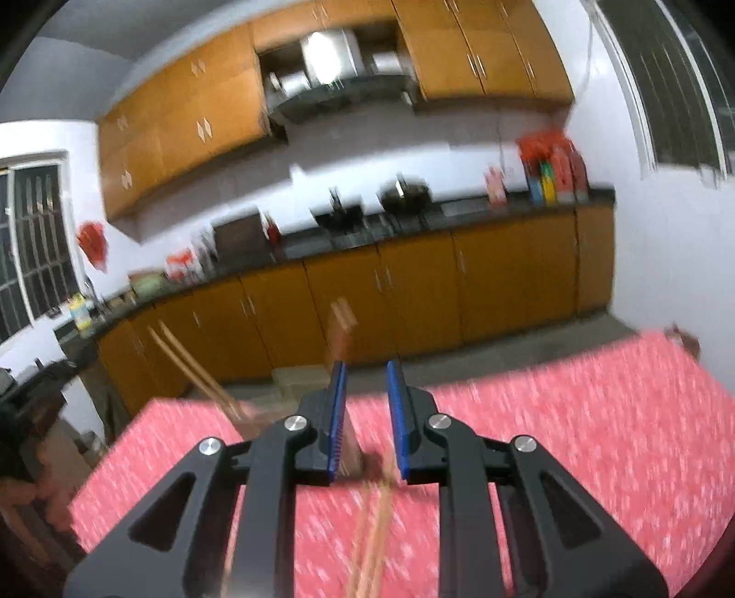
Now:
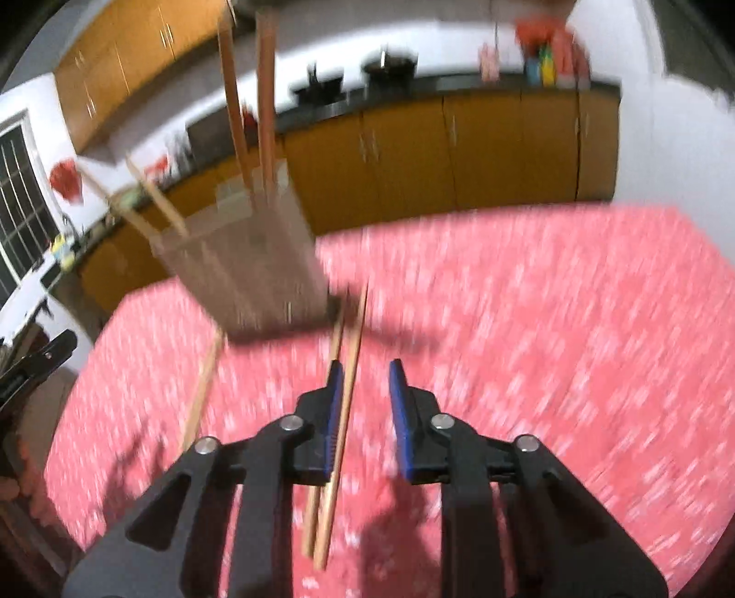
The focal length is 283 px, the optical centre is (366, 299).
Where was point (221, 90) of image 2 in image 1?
[249, 197]
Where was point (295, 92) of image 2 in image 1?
[317, 217]
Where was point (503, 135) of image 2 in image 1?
[508, 261]
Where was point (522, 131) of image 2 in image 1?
[525, 255]
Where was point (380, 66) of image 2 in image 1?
[397, 194]
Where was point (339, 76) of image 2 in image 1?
[357, 203]
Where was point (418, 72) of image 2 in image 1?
[432, 198]
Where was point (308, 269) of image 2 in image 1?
[352, 445]
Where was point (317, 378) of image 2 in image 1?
[352, 516]
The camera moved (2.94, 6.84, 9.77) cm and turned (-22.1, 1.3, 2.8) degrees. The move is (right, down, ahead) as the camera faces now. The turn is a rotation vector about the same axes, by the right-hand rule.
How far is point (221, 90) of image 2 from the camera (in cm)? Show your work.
Same point in image 1: (249, 197)
Lens distortion: too large to triangulate
Depth: about 129.8 cm
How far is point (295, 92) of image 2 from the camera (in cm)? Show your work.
Same point in image 1: (317, 217)
Lens distortion: too large to triangulate
Depth: about 113.5 cm
